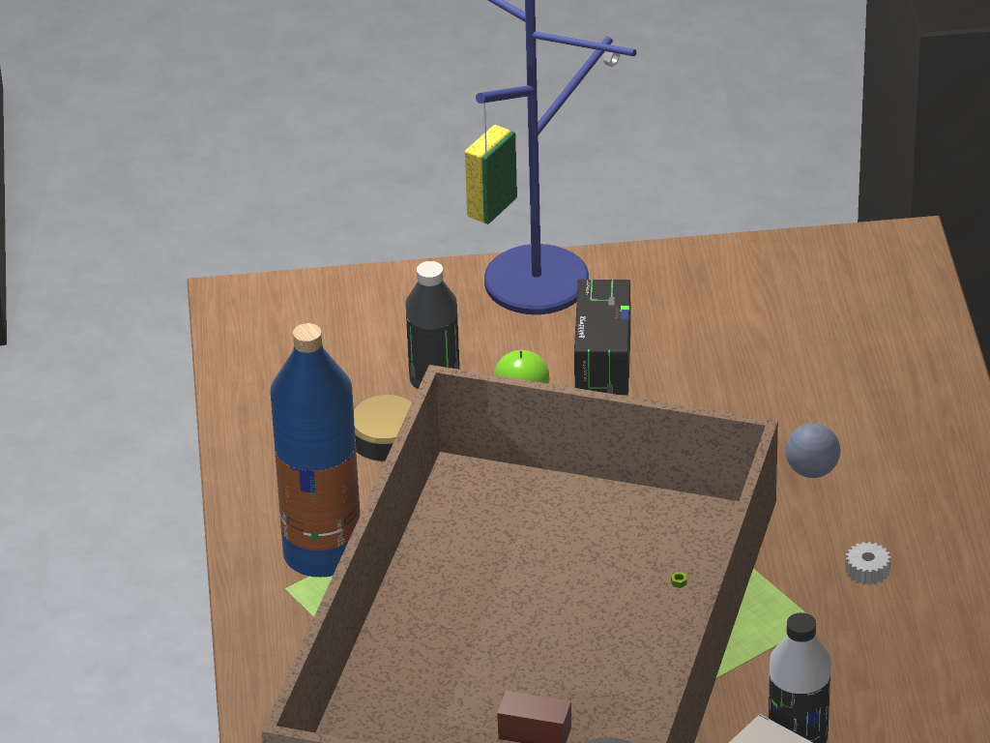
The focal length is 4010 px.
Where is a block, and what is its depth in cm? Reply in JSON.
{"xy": [534, 719], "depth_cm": 416.8}
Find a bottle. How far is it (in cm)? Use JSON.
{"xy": [314, 456], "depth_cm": 429.1}
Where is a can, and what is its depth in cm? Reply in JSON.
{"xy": [378, 425], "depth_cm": 454.7}
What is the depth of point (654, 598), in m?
4.36
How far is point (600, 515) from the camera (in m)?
4.47
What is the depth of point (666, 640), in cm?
430.9
